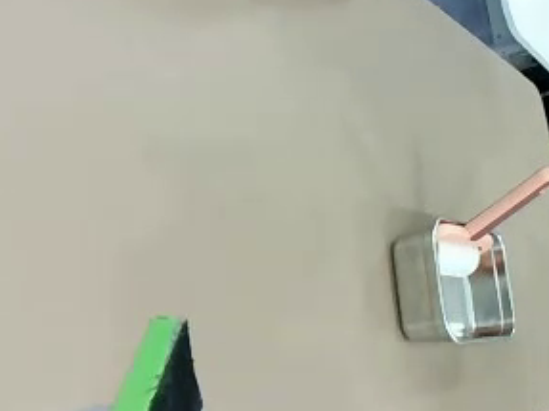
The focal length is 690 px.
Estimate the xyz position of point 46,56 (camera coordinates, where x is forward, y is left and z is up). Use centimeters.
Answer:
(41.5, 14.5, 9.0)

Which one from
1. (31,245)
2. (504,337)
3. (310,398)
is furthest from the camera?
(504,337)

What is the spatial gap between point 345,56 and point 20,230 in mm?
424

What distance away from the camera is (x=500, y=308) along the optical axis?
768 mm

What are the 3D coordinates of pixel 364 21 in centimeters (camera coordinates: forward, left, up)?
(74.8, -9.8, 20.4)

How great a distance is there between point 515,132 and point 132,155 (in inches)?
31.16

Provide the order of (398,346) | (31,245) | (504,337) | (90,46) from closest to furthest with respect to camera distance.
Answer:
(31,245), (90,46), (398,346), (504,337)

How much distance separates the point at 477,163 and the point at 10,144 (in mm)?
678

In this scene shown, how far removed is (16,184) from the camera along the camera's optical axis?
0.382 meters

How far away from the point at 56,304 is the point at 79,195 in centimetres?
6.9

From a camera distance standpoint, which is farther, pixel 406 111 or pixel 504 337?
pixel 406 111

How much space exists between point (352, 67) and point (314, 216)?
192mm

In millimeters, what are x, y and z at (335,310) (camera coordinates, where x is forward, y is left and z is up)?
(593, -51, -91)

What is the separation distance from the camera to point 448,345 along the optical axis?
735 mm

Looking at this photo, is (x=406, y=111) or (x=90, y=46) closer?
(x=90, y=46)

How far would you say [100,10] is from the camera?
0.455m

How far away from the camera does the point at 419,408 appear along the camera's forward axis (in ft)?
2.171

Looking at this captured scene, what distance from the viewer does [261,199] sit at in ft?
1.806

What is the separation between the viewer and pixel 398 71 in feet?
2.592

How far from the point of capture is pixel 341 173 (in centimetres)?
64.6

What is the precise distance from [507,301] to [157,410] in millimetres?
705

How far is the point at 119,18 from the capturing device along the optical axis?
18.43 inches
